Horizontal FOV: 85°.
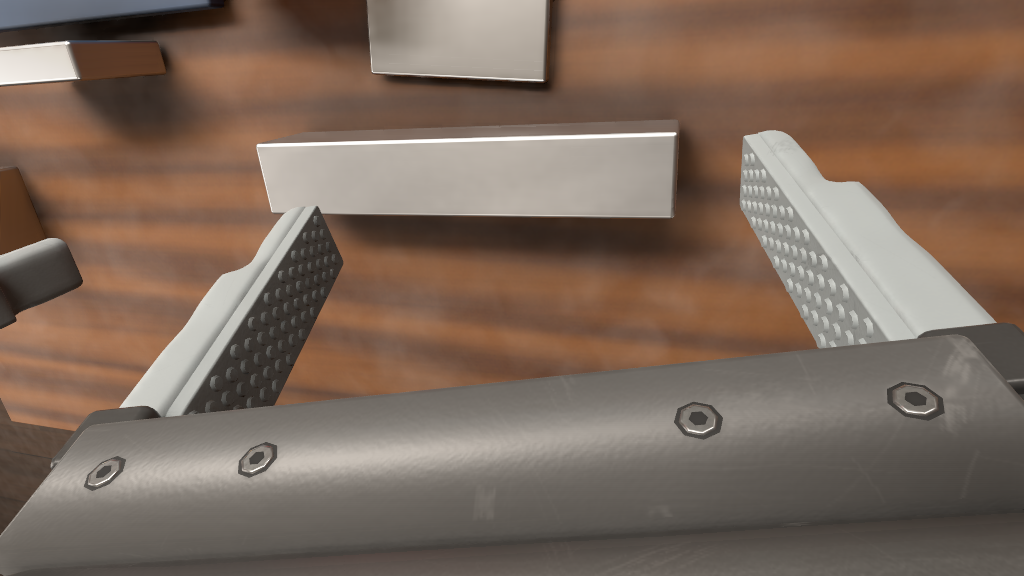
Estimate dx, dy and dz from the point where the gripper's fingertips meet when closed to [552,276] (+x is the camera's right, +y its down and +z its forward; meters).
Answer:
(0.019, 0.016, 0.154)

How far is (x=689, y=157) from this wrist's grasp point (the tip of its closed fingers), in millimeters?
142

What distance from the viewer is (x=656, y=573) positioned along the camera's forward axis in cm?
4.7

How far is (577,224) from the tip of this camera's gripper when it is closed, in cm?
14.3

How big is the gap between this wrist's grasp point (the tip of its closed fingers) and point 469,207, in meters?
0.109

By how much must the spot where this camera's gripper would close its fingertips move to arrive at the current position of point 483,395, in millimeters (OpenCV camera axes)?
(-7, 35, -84)

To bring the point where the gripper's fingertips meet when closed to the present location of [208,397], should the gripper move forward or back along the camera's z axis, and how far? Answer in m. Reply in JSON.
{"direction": "back", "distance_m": 0.048}

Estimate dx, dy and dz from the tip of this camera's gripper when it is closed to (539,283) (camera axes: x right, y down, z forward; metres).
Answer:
(0.012, 0.020, 0.158)

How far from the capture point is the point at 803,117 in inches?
9.58

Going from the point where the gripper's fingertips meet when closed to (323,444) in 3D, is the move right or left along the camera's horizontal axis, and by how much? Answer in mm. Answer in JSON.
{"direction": "left", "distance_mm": 26}

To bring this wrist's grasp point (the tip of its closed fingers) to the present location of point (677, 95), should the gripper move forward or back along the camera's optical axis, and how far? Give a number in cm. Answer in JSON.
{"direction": "forward", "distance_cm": 10.2}

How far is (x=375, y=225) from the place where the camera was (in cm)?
32.3

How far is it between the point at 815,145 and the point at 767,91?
0.032 meters

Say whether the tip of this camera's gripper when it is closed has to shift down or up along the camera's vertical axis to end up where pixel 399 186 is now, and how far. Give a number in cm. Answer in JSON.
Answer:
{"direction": "up", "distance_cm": 2.5}

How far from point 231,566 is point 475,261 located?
262 mm

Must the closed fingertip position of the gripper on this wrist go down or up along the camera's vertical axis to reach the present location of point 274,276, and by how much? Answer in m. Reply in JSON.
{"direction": "down", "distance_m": 0.020}

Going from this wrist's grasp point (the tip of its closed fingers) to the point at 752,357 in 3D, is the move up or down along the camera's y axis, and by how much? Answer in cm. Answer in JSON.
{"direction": "down", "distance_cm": 3.0}

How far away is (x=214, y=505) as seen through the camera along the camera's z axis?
62mm

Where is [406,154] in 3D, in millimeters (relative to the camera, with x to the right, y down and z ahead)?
(-48, -61, 255)

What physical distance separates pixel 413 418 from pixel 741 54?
236 mm
